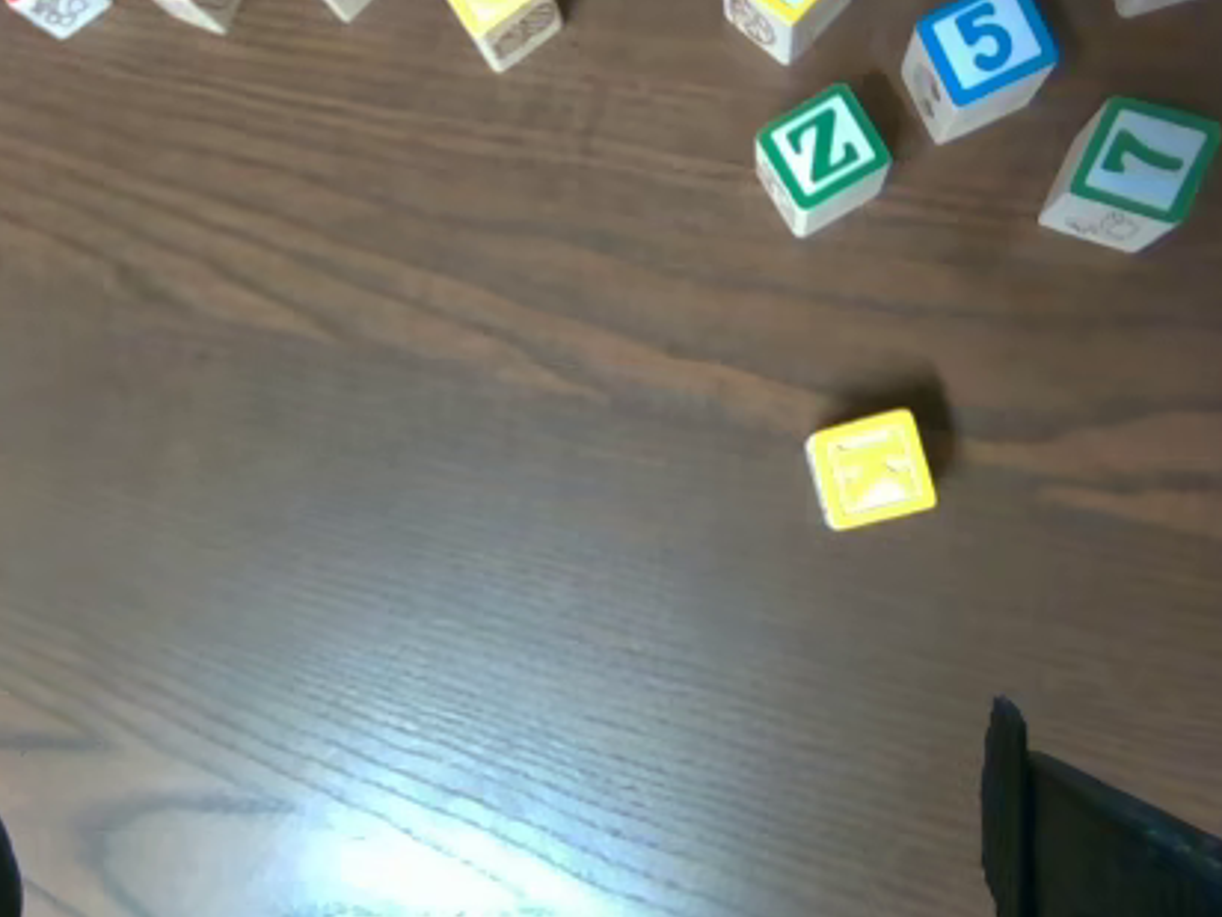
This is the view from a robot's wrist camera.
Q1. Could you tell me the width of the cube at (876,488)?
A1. 1.2 inches

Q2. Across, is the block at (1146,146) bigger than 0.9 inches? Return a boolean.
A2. True

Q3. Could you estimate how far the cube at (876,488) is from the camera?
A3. 11.2 inches

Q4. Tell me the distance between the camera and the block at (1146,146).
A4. 10.4 inches

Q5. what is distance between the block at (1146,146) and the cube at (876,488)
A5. 4.6 inches

